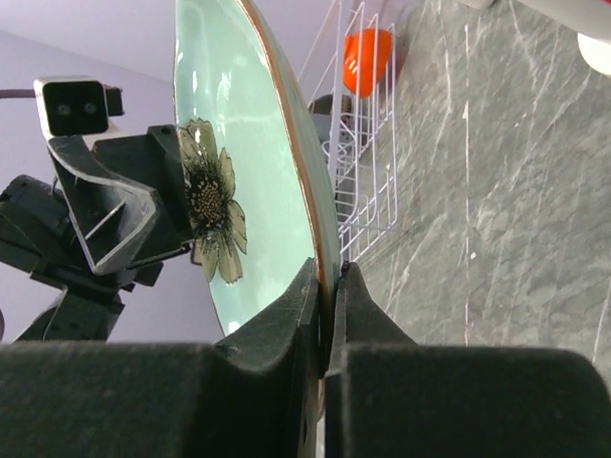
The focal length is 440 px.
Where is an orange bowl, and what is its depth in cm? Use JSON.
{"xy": [374, 50], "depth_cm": 65.0}
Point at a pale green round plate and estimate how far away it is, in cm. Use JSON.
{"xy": [259, 186], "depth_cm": 20.9}
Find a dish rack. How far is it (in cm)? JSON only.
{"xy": [363, 199], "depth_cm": 68.1}
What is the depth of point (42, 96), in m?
0.310
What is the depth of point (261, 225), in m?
0.217
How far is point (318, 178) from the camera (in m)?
0.120
